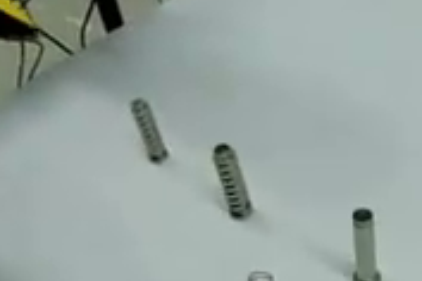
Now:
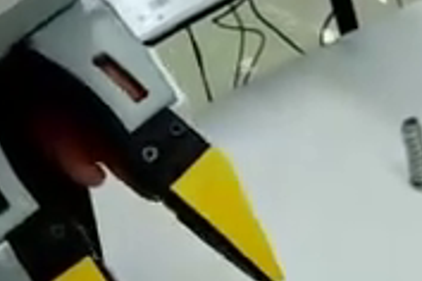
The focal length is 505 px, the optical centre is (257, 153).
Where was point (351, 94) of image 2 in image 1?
[106, 87]
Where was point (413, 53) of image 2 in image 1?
[164, 45]
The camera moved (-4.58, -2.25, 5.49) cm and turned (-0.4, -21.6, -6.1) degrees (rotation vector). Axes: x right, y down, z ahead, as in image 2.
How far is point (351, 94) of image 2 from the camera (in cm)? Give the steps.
Same point in image 1: (106, 87)
Lens distortion: too large to triangulate
Depth: about 51.8 cm
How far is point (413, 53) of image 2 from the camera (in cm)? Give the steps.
Same point in image 1: (164, 45)
Lens distortion: too large to triangulate
Depth: about 54.6 cm
